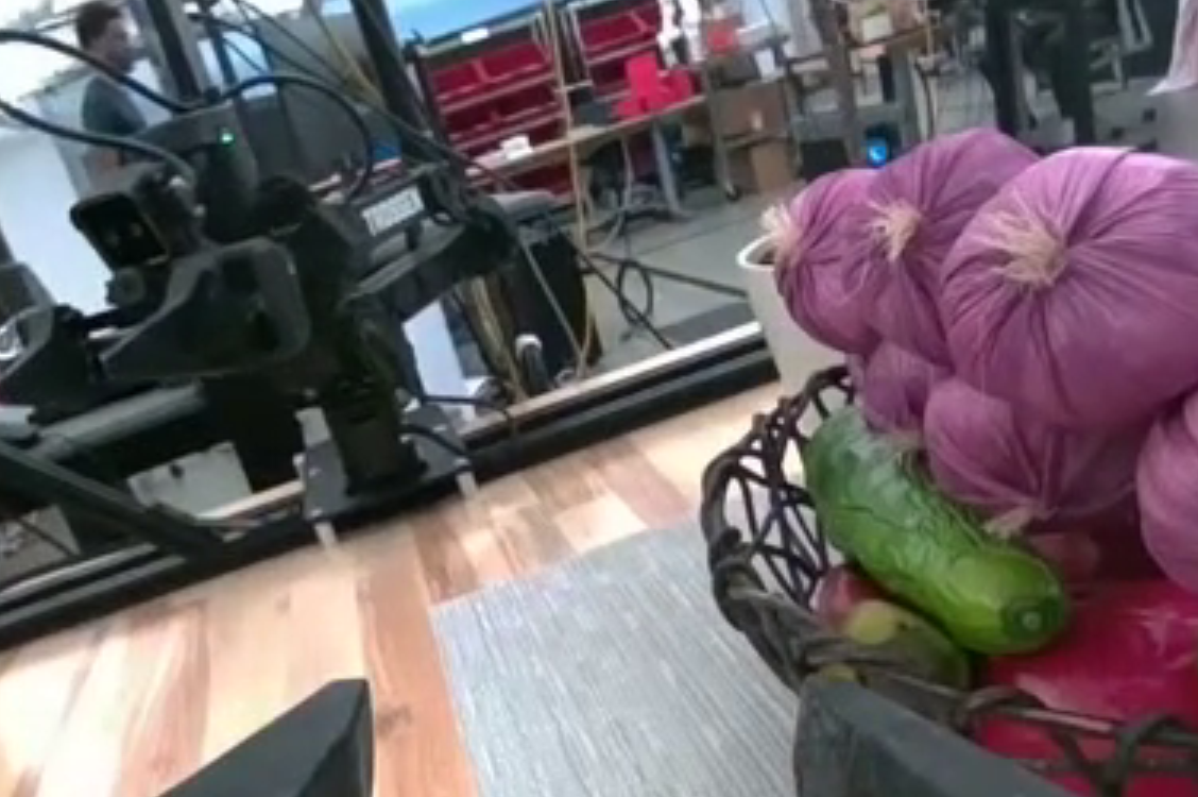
The green cucumber at pixel (916,537) is the goal: which vertical direction on screen gets the basket at pixel (951,696) there? -> Up.
In this gripper camera view, is the green cucumber at pixel (916,537) narrow enough to fit between fingers that open to 5.6 cm? Answer yes or no. -> Yes.
Does the basket at pixel (951,696) need to be pushed right or left to be horizontally centred in the photo? -> Left.
